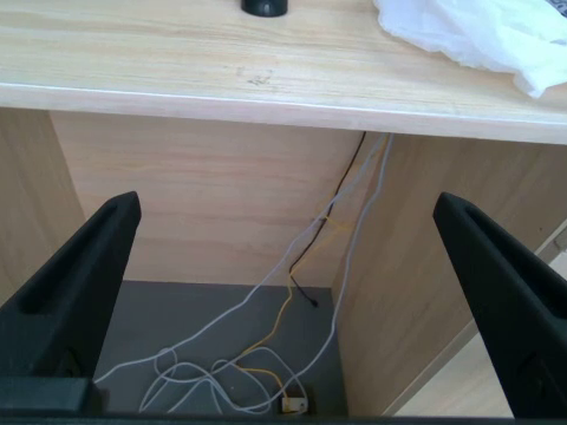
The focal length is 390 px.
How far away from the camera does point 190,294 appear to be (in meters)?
1.216

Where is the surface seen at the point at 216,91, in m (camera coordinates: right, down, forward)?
(-0.046, -0.082, 0.266)

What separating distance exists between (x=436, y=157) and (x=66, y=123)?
746 millimetres

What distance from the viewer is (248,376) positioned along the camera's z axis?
107.6cm

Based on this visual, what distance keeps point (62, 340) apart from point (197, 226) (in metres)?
1.000

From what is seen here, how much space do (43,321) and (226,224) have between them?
0.990 meters

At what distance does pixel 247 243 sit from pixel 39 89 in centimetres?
89.4

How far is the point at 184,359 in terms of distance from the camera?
1.085m

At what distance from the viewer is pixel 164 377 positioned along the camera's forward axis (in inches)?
41.24

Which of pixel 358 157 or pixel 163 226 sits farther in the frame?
pixel 163 226

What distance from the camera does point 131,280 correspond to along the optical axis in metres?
1.223

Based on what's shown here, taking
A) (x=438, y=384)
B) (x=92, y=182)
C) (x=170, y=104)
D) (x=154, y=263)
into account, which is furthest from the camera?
(x=154, y=263)

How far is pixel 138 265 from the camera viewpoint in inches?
46.36

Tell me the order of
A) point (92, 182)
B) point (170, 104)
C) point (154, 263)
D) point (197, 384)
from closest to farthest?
point (170, 104) → point (92, 182) → point (197, 384) → point (154, 263)

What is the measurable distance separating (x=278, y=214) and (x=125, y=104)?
80.0 cm

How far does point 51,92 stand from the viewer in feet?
0.805

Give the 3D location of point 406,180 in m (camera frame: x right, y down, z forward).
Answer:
(0.241, -0.063, 0.790)

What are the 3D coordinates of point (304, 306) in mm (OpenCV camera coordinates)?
(62, 296, 1232)

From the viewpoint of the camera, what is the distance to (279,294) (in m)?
1.248

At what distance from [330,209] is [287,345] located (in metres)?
0.426

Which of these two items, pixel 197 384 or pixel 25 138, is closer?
pixel 25 138

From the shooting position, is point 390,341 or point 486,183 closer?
point 486,183

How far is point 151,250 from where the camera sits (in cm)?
112.5
